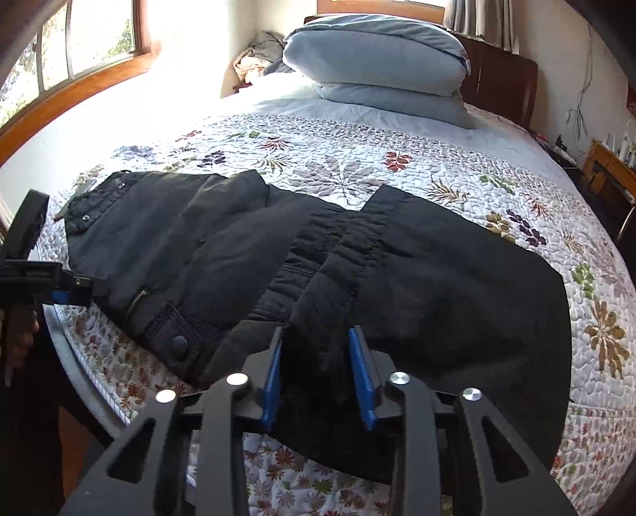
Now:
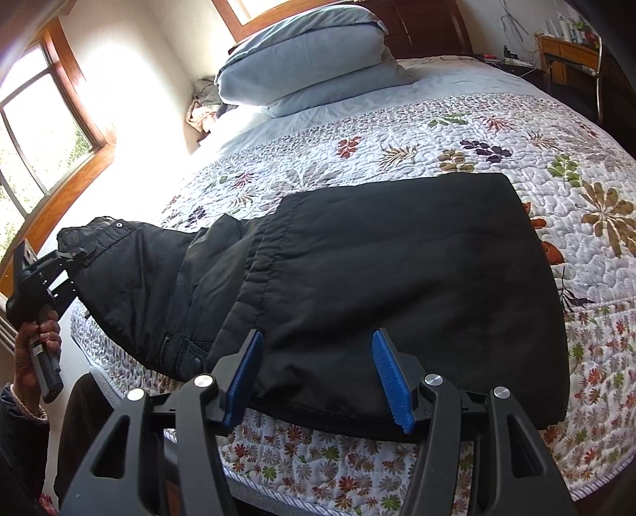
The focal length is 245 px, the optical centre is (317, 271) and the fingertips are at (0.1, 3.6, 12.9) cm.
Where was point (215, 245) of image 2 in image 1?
[237, 202]
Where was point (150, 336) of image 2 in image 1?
[120, 279]
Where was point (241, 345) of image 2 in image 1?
[269, 342]
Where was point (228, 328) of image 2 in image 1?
[259, 319]
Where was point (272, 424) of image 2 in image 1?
[258, 439]
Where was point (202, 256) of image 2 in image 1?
[218, 208]
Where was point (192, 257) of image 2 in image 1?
[204, 205]
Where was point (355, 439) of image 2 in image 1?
[353, 478]
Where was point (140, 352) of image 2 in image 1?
[102, 294]
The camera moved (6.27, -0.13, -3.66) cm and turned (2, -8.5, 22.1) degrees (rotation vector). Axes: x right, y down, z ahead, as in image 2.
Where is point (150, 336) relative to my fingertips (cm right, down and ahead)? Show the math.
Match in image 1: (120, 279)
Lens distortion: too large to triangulate
Estimated depth ≈ 22.0 cm
Right of the camera ≈ -18.6 cm
Down from the camera ≈ 7.3 cm
From the fingertips = (right, down, depth) - fingertips = (-18.6, 7.3, 22.0) - (0.1, 3.6, 12.9) = (-18.7, 3.7, 9.1) cm
Between the fingers? no
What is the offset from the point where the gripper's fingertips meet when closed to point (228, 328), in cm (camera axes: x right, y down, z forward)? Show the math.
Match in image 1: (259, 319)
Lens distortion: small
Without the rotation = (259, 319) rotated by (-2, 8.5, -22.1) degrees = (319, 338)
Shift in x = 319 - 228 = 91 px
Pixels from centre = 319 - 317 = 2 px
Depth = (focal length · move right - pixels from centre · move ahead) / shift = (245 · 6.27 - 2 · (-3.66)) / 91 = (1536.15 - (-7.32)) / 91 = 1543.47 / 91 = 17.0 cm
Right of the camera ≈ -6.6 cm
Down from the camera ≈ 4.2 cm
From the fingertips = (right, down, depth) - fingertips = (-6.6, 4.2, 17.0) - (0.1, 3.6, 12.9) = (-6.7, 0.6, 4.1) cm
Between the fingers? no
